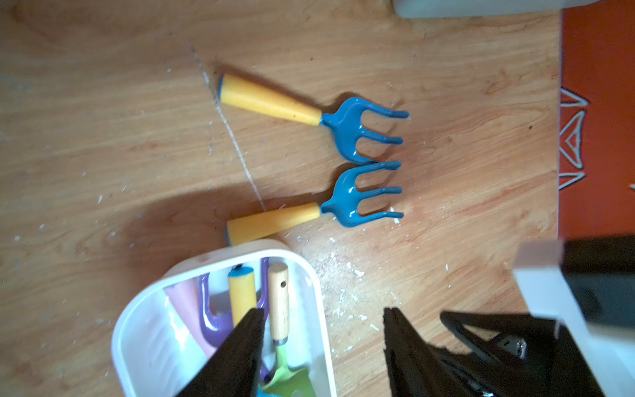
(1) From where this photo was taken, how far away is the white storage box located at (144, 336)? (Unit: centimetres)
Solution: The white storage box located at (144, 336) sits about 19.3 cm away.
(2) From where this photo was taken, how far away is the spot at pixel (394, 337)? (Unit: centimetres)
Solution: The spot at pixel (394, 337) sits about 7.5 cm away.
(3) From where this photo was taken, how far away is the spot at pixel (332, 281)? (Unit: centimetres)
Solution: The spot at pixel (332, 281) sits about 29.4 cm away.
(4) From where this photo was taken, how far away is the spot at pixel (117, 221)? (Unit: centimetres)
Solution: The spot at pixel (117, 221) sits about 20.7 cm away.
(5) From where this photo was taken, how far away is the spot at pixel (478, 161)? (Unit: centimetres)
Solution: The spot at pixel (478, 161) sits about 35.4 cm away.
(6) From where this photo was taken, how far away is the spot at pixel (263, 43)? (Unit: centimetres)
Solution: The spot at pixel (263, 43) sits about 22.7 cm away.
